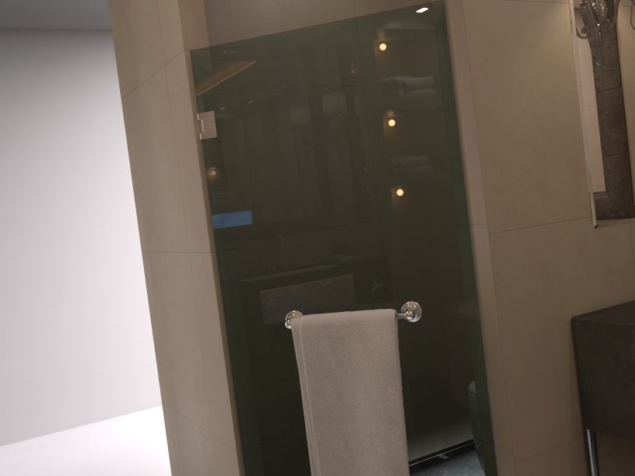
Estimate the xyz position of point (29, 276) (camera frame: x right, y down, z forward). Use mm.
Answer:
(-1872, 252, 4435)

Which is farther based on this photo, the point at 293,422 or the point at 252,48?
the point at 252,48

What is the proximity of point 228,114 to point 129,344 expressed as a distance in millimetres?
2028

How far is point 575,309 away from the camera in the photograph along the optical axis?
2043 millimetres

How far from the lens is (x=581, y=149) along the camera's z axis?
6.79 feet

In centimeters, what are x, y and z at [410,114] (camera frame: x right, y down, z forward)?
(72, -96, 536)

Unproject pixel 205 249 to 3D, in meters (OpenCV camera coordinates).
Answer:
(-0.36, 0.04, 2.18)

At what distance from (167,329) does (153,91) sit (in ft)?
2.97

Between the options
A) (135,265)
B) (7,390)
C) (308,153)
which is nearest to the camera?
(7,390)

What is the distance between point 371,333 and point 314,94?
3856mm

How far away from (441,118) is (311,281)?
5.27ft

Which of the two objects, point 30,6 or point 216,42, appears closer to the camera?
point 216,42

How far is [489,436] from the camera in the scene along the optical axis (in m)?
4.12

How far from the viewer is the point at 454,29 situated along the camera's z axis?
1.89 metres

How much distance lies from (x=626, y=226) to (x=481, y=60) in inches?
29.1

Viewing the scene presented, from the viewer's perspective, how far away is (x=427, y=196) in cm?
524

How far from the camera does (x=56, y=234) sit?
4.52 meters

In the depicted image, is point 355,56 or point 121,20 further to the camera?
point 355,56

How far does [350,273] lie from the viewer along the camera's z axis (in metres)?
5.27

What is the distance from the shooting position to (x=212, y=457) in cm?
239

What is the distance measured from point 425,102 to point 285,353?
7.28 feet

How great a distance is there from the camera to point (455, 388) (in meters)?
4.95

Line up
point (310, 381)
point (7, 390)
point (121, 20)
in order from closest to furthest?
point (310, 381), point (121, 20), point (7, 390)
